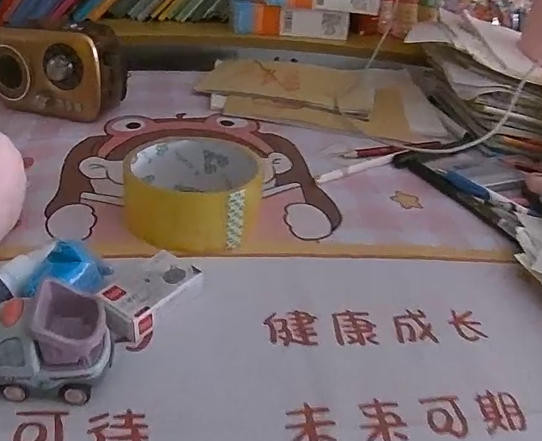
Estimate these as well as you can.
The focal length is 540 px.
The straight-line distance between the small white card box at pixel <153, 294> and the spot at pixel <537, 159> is four hundred nine millimetres.
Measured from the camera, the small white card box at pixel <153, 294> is two hundred seventy-three millimetres away.
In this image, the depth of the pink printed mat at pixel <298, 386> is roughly two hundred fifty-three millimetres.
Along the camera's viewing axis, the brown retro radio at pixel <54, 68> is four hundred forty-three millimetres out.
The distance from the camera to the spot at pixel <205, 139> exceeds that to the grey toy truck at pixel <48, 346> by one hundred sixty-one millimetres.
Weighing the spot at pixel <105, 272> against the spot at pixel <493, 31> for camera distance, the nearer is the spot at pixel <105, 272>.
